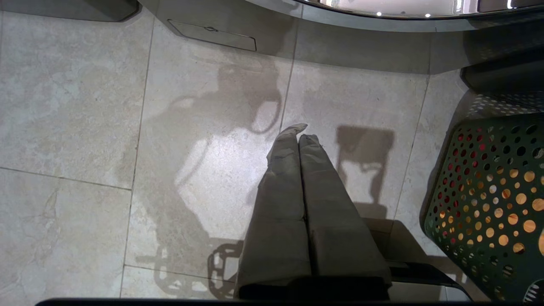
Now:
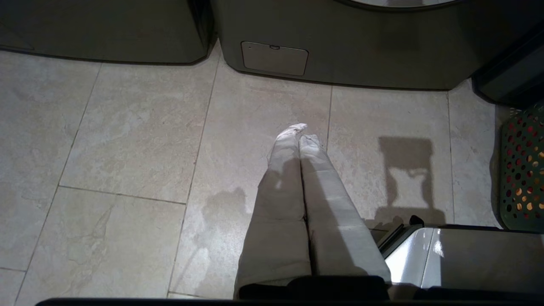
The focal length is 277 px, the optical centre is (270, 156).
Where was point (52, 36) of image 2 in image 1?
out of view
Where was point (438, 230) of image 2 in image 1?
hidden
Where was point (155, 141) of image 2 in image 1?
[90, 121]
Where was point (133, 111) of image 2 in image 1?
[58, 83]
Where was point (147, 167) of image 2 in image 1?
[87, 150]
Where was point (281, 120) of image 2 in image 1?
[230, 103]
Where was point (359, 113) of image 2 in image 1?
[318, 100]
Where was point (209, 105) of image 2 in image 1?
[146, 79]
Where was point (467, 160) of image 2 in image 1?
[426, 159]
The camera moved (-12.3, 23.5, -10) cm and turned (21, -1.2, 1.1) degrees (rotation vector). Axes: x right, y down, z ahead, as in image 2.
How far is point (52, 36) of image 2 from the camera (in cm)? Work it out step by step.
In image 1: out of view, so can't triangulate
Estimated depth ≈ 75.0 cm
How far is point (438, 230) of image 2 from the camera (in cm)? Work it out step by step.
In image 1: hidden, so can't triangulate
Estimated depth ≈ 46.8 cm
